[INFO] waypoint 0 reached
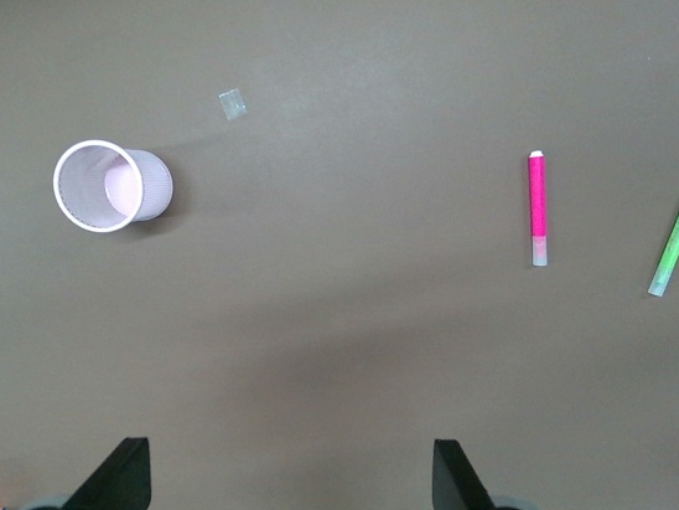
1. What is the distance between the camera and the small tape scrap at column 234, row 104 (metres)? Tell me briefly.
That's 0.545 m.
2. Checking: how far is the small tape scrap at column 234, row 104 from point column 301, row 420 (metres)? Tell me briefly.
Straight line: 0.392 m.
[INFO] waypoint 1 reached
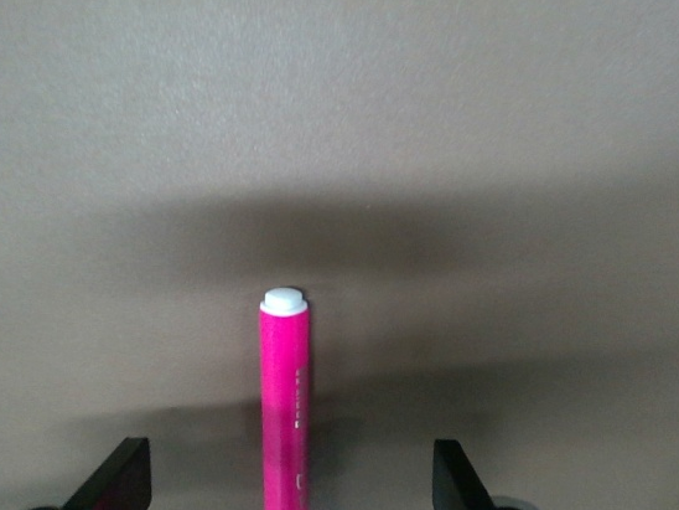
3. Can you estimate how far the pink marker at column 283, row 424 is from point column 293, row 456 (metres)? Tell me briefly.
About 0.013 m apart.
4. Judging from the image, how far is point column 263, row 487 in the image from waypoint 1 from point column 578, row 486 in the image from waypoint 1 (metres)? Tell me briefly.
Somewhere around 0.118 m.
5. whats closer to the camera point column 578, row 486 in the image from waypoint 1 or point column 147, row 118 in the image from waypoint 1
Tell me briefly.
Point column 147, row 118 in the image from waypoint 1 is nearer the lens.
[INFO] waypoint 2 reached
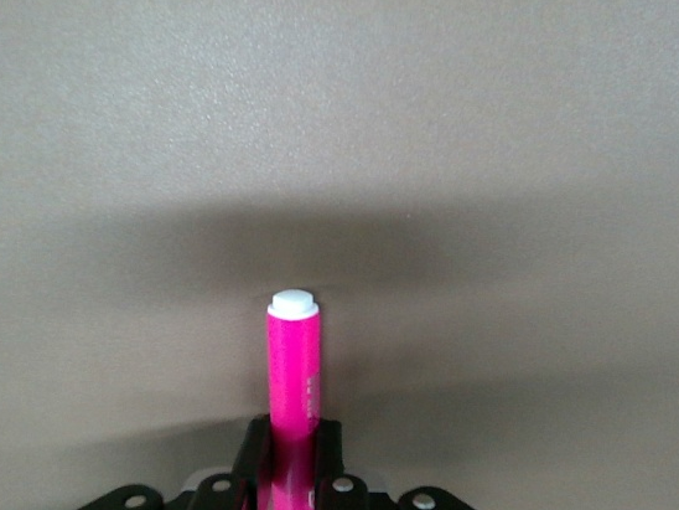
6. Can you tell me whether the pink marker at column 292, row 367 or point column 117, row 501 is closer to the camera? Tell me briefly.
point column 117, row 501
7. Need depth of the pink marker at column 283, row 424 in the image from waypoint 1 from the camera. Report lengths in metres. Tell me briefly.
I'd estimate 0.154 m.
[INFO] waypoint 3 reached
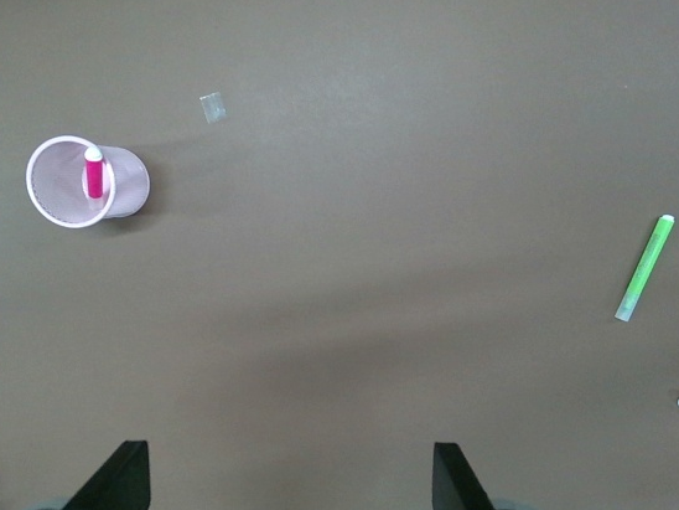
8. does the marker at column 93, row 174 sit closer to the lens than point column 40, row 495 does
yep
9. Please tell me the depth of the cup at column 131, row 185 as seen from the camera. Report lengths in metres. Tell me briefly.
About 0.515 m from the camera.
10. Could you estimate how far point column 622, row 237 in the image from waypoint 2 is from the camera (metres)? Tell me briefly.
Maybe 0.153 m.
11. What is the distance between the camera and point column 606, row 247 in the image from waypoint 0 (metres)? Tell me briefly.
Estimated at 0.573 m.
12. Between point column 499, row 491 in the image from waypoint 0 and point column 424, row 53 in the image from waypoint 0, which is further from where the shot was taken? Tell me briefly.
Looks like point column 499, row 491 in the image from waypoint 0.
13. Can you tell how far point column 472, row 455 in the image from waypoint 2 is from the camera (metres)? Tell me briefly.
Its depth is about 0.162 m.
